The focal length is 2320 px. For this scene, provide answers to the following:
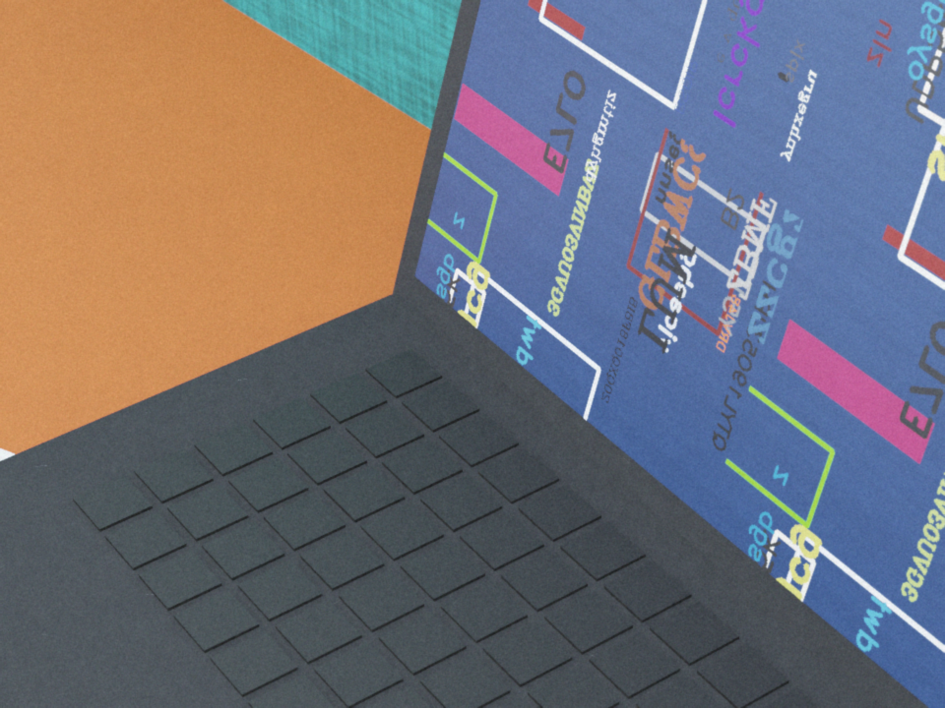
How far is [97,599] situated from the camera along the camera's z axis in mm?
601

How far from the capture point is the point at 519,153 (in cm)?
65.0

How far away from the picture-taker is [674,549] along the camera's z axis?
60.9 centimetres

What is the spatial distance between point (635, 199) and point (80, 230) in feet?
0.738

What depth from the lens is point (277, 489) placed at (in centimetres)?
63.2

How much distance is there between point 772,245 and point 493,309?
116 millimetres

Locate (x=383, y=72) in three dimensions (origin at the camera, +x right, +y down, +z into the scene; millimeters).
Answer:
(-31, -98, 810)

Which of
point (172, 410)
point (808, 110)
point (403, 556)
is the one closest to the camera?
point (808, 110)

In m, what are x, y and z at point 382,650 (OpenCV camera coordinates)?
(-0.023, 0.075, 0.583)

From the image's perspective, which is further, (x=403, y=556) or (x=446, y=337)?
(x=446, y=337)

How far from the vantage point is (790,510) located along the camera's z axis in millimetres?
579

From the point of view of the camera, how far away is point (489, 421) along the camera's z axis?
2.140 feet

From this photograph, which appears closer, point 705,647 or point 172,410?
point 705,647

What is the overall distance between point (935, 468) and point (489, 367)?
169 millimetres

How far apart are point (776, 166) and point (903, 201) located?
0.042 m

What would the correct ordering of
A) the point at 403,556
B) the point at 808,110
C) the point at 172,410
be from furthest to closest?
the point at 172,410 → the point at 403,556 → the point at 808,110

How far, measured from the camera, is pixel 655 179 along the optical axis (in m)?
0.606

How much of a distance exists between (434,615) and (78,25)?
36.3 centimetres

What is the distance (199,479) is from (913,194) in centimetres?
21.5

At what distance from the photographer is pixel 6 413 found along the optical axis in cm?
68.4

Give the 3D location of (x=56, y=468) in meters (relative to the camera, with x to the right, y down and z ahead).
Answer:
(-0.115, 0.032, 0.644)

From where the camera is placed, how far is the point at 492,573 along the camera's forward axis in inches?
23.78
